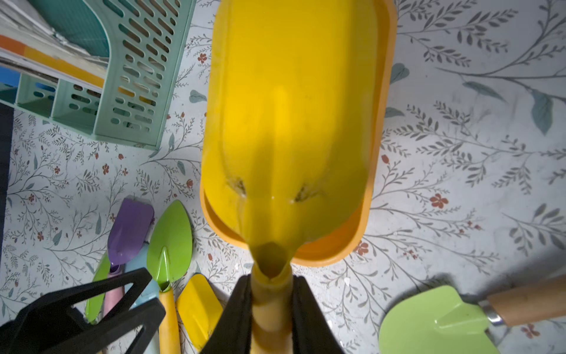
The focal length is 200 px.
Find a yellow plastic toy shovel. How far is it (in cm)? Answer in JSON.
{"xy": [199, 307], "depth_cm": 25.4}
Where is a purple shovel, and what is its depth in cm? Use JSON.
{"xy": [128, 232], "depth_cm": 30.1}
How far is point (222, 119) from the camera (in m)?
0.075
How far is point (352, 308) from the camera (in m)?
0.227
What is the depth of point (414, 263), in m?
0.211
